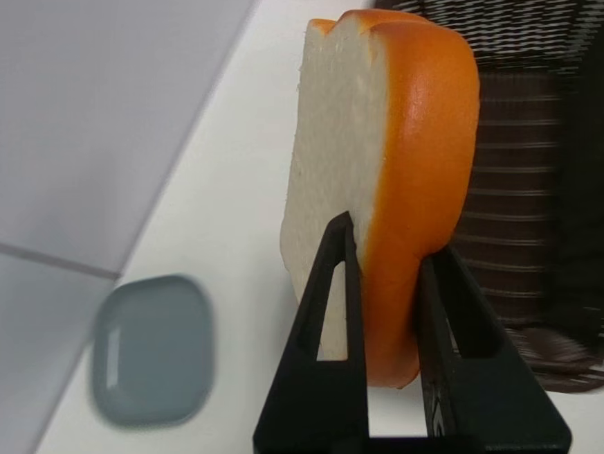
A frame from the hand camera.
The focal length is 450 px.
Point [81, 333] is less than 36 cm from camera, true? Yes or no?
No.

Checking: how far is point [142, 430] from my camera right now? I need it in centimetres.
43.4 cm.

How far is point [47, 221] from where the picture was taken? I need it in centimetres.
40.6 cm.

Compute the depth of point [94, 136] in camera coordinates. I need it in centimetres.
41.3 cm.

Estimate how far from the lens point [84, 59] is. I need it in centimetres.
38.0 cm.

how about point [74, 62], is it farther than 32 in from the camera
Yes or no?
No.

